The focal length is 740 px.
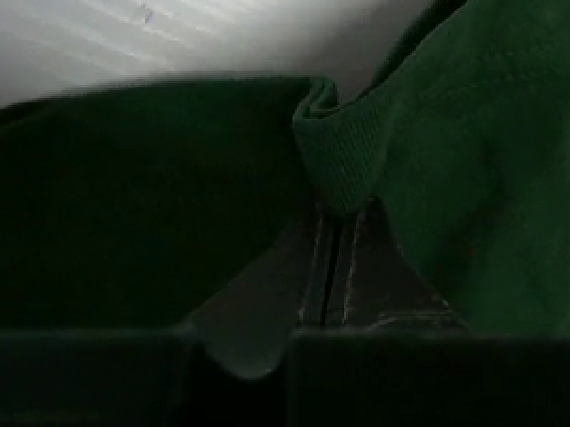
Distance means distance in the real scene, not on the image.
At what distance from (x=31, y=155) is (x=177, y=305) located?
44mm

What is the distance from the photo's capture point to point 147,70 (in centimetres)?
14.9

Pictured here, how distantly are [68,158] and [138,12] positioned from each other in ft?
0.104

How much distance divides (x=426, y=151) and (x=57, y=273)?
0.082m

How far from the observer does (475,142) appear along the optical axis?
16.7cm

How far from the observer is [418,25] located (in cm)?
16.0

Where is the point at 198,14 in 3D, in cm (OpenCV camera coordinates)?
(-1.7, -4.0, 14.6)

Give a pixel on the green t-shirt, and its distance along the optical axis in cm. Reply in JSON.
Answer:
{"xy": [480, 100], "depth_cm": 16.3}

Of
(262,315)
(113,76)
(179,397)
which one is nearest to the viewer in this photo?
(179,397)

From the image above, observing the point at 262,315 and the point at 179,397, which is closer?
the point at 179,397

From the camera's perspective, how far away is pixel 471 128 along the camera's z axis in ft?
0.543

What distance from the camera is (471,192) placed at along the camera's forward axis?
0.172m

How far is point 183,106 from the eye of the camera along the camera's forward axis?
0.492 feet

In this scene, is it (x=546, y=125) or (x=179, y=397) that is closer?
(x=179, y=397)

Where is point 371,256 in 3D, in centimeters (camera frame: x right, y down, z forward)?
(1.3, 0.6, 10.7)

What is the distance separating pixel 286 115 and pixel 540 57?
2.39 inches

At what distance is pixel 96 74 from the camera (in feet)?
0.482

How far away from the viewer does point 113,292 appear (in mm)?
162
